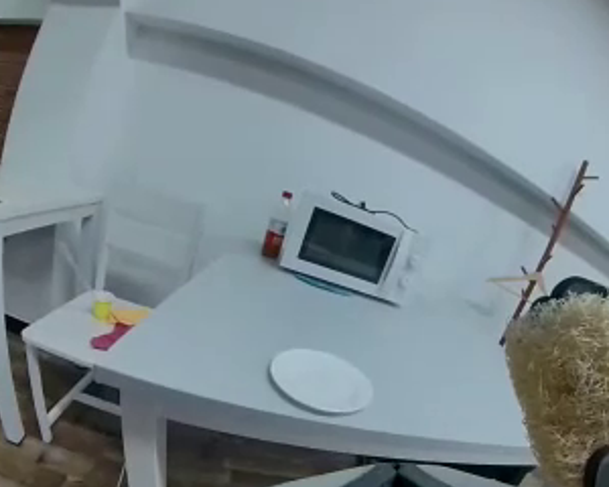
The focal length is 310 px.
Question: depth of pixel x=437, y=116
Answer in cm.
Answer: about 122.2 cm

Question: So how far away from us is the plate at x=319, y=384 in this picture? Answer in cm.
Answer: about 40.1 cm

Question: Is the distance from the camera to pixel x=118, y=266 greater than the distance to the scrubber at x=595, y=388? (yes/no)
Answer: yes

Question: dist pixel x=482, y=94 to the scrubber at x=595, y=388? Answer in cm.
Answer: about 150.4 cm

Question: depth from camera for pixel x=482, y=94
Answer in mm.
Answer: about 1202 mm

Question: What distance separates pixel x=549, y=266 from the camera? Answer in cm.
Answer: about 140.5 cm

